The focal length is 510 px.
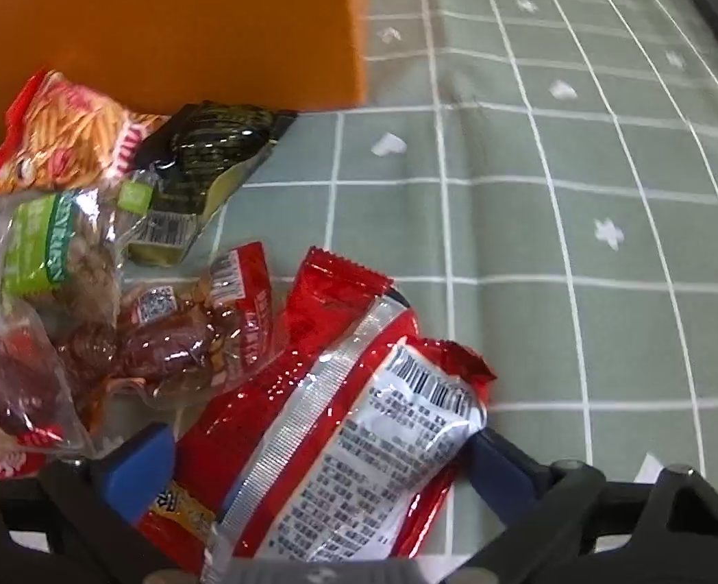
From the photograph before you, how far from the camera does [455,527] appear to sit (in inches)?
5.60

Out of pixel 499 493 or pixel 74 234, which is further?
pixel 74 234

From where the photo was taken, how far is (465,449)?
12.3cm

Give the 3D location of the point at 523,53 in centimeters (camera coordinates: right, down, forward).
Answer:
(9.5, -13.5, 25.9)

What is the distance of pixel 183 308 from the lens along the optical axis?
17.8 cm

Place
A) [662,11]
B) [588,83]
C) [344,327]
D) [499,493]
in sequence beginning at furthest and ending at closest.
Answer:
[662,11]
[588,83]
[344,327]
[499,493]

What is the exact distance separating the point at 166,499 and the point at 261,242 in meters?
0.105

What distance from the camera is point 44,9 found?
0.582ft

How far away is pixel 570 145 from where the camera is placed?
8.59 inches

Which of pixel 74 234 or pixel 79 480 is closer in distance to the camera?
pixel 79 480

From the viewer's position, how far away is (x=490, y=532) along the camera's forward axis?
0.460ft

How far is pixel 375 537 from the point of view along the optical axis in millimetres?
110

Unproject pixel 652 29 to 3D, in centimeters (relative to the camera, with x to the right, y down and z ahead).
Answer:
(20.2, -17.9, 27.5)

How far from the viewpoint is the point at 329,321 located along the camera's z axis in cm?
14.3

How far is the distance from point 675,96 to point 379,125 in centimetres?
17.4

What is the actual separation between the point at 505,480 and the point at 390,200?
13.2cm

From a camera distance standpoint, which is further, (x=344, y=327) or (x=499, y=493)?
(x=344, y=327)

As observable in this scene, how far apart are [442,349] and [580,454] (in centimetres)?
6.2

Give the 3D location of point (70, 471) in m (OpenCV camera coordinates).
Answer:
(-0.053, 0.033, 0.080)

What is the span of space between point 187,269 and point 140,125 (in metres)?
0.078

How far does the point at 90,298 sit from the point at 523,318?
15.4 centimetres

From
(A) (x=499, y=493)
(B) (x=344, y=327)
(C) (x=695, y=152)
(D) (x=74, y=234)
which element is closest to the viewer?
(A) (x=499, y=493)

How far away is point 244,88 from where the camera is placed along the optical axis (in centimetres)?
23.0
